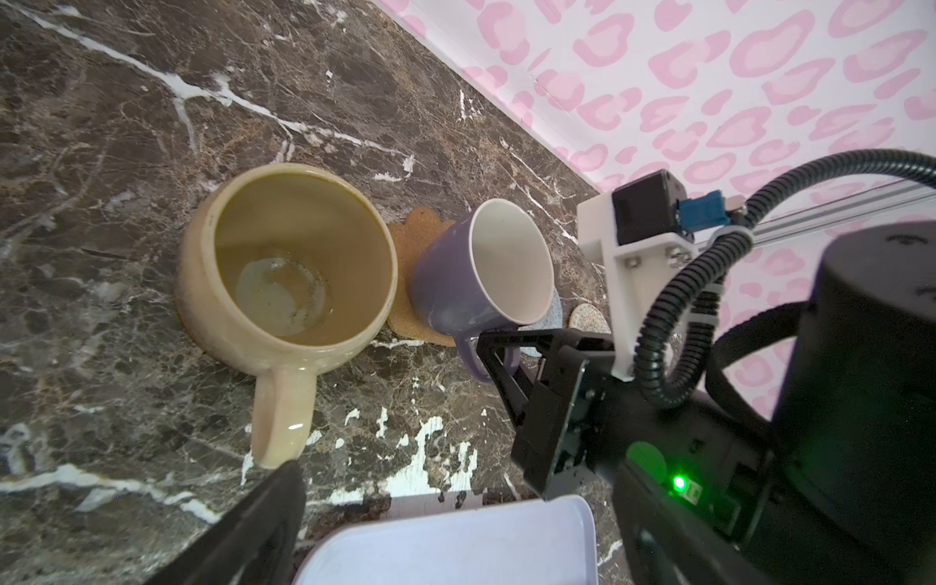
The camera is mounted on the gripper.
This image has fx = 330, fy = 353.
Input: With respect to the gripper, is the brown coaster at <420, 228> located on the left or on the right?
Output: Left.
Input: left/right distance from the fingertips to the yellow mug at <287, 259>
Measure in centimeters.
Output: Left by 11.5 cm.
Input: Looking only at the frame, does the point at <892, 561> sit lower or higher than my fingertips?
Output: Lower.
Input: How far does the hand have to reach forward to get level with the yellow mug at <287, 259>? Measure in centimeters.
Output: 15.5 cm.
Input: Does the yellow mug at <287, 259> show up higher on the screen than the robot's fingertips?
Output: Yes.
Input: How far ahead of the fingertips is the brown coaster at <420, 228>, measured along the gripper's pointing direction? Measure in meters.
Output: 0.239 m.
